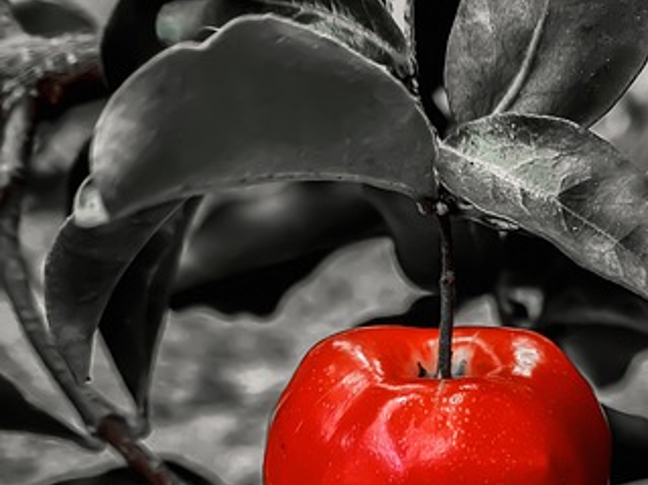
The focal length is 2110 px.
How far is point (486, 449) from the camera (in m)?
0.140
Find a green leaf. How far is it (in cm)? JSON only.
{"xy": [258, 118], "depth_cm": 12.6}
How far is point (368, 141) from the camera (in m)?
0.130
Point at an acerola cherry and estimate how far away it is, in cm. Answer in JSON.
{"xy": [439, 473], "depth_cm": 14.0}
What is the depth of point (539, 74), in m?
0.144
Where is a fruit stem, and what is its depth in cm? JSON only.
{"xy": [445, 295], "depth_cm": 14.5}
